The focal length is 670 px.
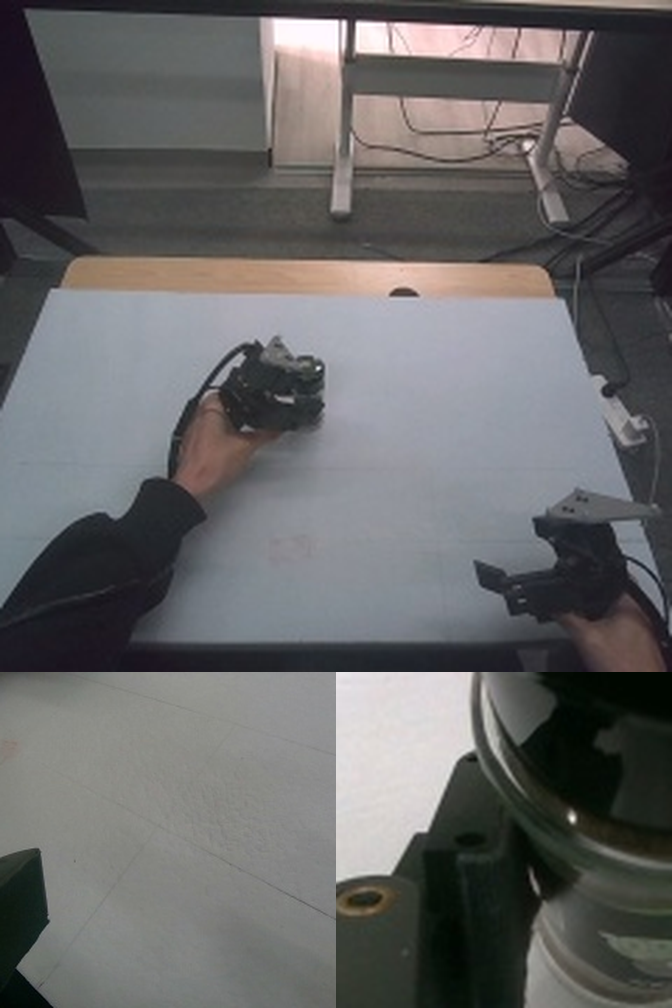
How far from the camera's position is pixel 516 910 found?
0.238ft

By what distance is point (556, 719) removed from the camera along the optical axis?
50mm

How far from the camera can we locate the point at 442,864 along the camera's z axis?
7.1 centimetres

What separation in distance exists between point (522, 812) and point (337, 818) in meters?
0.098

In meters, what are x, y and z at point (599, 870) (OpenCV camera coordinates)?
(0.009, 0.003, 0.064)

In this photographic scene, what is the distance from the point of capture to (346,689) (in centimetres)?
16.8

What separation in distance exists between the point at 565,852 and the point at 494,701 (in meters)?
0.015

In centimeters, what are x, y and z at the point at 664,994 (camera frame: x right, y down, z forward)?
(2.6, 2.5, 10.5)

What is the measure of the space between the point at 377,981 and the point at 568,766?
0.075 feet

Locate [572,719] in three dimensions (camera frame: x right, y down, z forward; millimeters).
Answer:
(5, -9, 48)

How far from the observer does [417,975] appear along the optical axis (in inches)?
2.17

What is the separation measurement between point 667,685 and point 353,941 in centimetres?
3.5

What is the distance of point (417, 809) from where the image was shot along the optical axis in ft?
0.498

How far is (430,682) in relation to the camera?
0.545ft

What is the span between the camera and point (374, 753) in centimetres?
15.9

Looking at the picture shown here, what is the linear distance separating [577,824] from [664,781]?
0.011 m

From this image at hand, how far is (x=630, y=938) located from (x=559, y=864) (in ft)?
0.054

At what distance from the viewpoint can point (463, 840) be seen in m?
0.073
